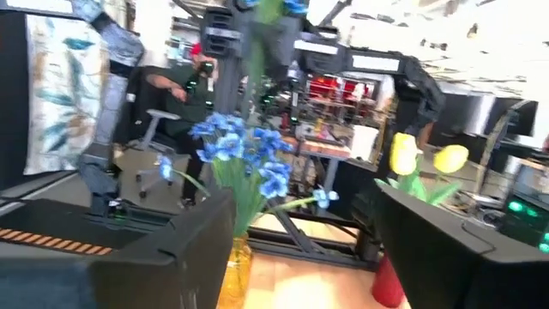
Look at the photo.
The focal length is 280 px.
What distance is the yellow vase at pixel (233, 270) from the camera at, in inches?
16.9in
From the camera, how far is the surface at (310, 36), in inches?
13.7in
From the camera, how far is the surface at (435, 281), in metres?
0.071m
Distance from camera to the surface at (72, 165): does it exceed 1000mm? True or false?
true
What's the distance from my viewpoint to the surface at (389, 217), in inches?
3.7in
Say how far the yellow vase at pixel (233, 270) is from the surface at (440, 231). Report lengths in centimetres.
40.7cm
